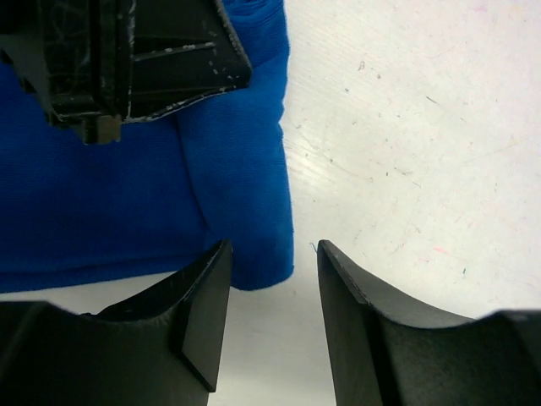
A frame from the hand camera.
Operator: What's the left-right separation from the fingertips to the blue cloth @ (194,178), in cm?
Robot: left 4.1 cm
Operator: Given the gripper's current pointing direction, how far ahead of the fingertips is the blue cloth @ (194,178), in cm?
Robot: ~4.1 cm
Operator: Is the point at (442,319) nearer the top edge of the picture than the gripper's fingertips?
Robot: no
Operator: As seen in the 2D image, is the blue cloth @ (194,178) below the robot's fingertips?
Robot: no
